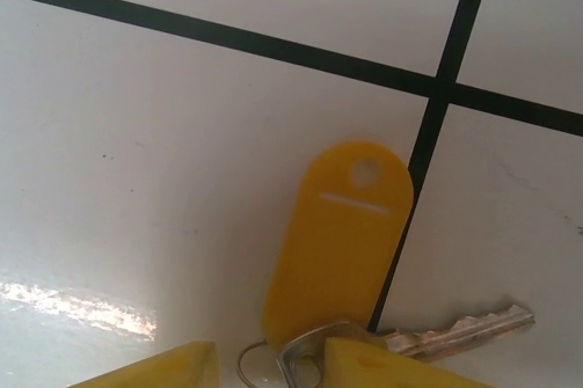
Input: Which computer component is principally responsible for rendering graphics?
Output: The graphics processing unit (GPU)
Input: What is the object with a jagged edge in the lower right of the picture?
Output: It is a metal key.
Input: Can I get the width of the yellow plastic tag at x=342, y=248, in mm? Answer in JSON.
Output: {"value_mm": 22}
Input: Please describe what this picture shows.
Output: The picture shows a yellow plastic tag and a metal key lying on a pale surface crossed by dark lines, with the yellow tips of a gripper at the bottom edge.
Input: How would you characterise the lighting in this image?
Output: Dim, with a bright reflection at lower left
